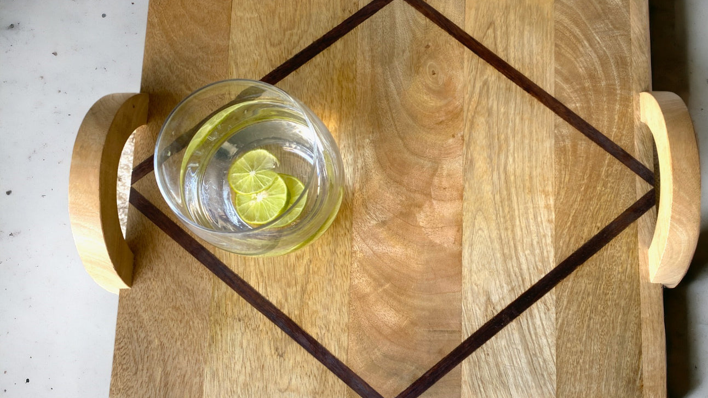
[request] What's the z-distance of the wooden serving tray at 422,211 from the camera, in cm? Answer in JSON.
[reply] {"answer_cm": 54}
